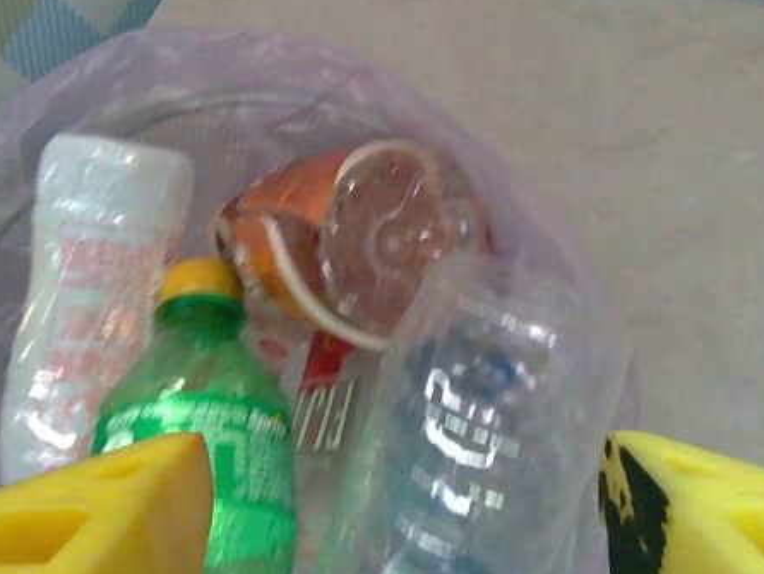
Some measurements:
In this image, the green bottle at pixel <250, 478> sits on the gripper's left.
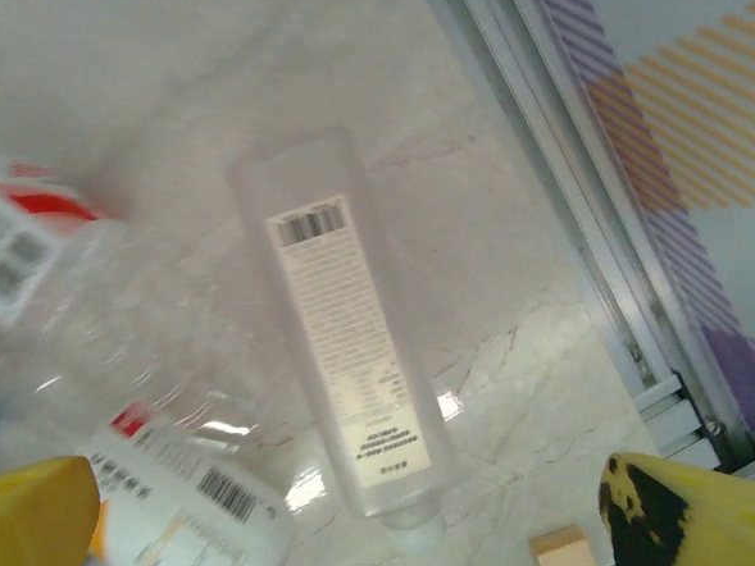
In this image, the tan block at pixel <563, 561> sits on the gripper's right.
